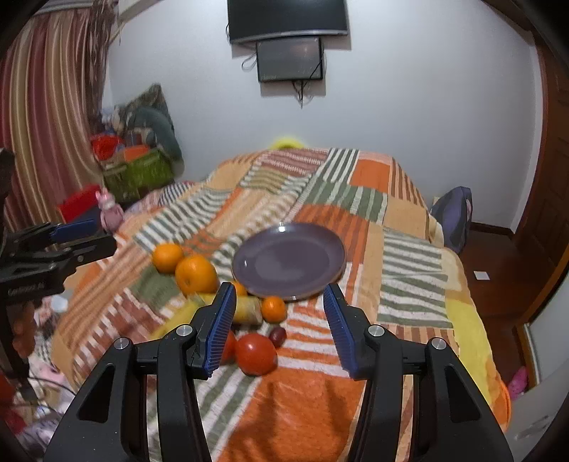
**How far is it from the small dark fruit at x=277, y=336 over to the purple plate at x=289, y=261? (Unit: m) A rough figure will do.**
0.15 m.

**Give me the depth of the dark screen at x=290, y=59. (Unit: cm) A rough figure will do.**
96 cm.

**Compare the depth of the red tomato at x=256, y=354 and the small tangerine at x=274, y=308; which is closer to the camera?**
The red tomato.

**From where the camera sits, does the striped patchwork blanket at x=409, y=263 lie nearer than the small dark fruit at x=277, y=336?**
No.

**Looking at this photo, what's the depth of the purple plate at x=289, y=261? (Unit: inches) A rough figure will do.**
14 in.

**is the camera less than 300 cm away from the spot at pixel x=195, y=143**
Yes.

